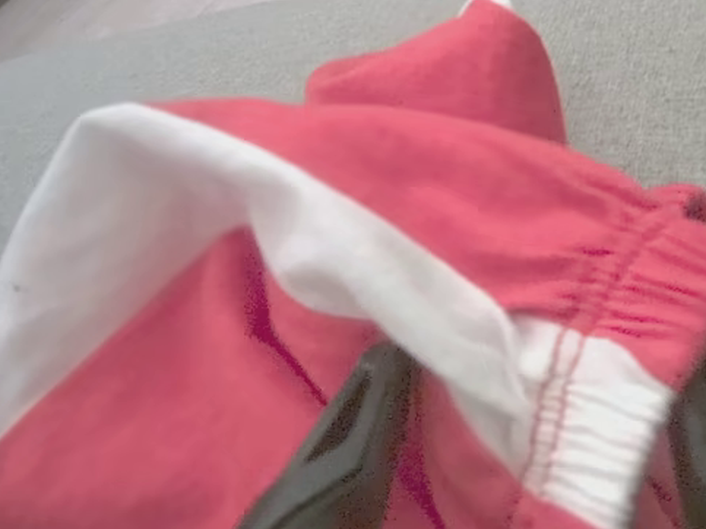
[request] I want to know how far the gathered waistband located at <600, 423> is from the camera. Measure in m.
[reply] Its depth is about 0.085 metres.
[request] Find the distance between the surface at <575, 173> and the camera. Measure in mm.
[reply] About 105 millimetres from the camera.
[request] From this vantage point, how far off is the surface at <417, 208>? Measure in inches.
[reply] About 4.3 inches.
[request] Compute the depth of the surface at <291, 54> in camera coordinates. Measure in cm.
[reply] Approximately 36.3 centimetres.
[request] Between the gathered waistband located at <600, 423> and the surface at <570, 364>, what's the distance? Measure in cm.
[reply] 0.9 centimetres or so.
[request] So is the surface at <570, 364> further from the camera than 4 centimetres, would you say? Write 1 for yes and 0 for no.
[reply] 1
